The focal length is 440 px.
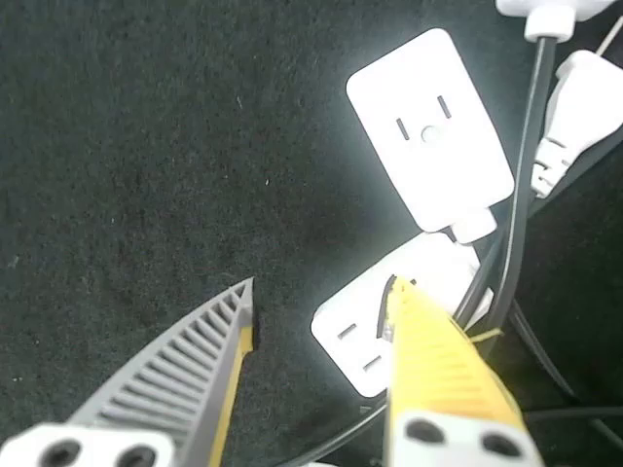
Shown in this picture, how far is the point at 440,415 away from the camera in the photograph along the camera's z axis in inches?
3.03

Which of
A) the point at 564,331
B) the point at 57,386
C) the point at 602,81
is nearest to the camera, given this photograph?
the point at 602,81

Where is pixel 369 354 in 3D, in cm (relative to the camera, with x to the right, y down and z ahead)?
(2.1, 3.8, 13.2)

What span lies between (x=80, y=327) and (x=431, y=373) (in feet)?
0.395

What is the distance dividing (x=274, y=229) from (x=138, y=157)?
0.049m

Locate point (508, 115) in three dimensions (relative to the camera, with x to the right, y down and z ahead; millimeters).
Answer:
(58, -31, 123)

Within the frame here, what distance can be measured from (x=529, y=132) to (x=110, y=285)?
0.441 feet

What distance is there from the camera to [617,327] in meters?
0.129

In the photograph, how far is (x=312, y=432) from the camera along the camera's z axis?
14.7 cm

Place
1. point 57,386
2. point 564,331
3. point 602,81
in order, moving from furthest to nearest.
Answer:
point 57,386, point 564,331, point 602,81

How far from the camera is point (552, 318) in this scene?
132 millimetres

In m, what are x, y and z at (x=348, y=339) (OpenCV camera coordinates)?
(0.015, 0.033, 0.132)

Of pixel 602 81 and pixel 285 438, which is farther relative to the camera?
pixel 285 438

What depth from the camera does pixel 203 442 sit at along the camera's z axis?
0.266 feet

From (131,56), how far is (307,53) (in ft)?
0.177

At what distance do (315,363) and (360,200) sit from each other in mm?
55

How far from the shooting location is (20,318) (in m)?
0.157

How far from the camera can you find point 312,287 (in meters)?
0.139

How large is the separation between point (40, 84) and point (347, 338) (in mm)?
125

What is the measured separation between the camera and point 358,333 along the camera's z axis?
5.17 inches

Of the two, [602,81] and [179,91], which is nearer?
[602,81]

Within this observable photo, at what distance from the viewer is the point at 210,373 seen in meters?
0.092

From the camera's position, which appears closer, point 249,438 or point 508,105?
point 508,105
